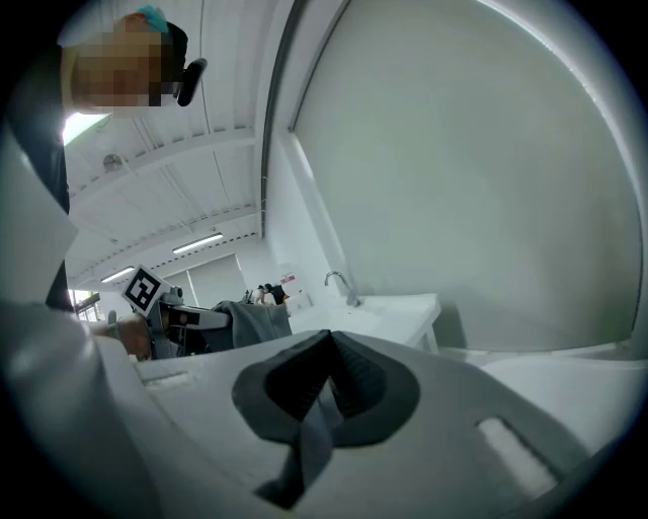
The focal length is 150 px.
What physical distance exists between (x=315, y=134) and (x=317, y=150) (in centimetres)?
14.6

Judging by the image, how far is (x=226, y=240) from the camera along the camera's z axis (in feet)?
14.685

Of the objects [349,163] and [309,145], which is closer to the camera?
[349,163]

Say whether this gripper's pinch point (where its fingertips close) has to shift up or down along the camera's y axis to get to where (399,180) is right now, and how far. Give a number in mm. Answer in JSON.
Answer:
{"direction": "up", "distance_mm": 415}

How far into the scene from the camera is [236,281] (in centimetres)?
457.2

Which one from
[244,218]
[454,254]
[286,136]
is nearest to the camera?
[454,254]

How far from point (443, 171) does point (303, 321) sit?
122.4cm

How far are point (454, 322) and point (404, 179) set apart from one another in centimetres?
73.9

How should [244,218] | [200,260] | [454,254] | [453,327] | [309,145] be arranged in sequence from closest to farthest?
[454,254], [453,327], [309,145], [244,218], [200,260]

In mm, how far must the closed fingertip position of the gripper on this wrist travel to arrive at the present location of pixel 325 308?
1203

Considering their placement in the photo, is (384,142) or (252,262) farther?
(252,262)

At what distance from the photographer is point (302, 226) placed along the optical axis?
1518 millimetres

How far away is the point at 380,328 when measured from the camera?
1.985 feet

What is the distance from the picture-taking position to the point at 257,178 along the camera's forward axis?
7.311 ft

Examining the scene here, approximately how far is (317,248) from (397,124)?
1062mm

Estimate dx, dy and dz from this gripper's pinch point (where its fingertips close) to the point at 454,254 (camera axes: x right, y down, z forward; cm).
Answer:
(54.4, -5.4, 43.5)

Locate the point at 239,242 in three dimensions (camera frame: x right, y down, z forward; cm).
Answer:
(-296.8, -42.1, 474.0)

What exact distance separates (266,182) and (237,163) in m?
0.598

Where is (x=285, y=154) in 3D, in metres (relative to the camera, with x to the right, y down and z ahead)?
(-0.430, -1.021, 1.361)

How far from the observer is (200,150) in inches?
48.15

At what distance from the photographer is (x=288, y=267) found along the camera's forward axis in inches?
86.27

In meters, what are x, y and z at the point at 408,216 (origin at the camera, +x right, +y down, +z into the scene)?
(0.398, -0.191, 0.689)

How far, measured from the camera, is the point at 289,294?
215.9 centimetres

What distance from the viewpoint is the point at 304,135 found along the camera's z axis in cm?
127.0

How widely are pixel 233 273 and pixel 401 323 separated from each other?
5287 millimetres

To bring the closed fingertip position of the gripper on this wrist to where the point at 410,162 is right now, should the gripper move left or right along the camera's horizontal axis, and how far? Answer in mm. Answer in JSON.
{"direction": "right", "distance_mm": 383}

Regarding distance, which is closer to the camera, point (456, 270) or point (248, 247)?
point (456, 270)
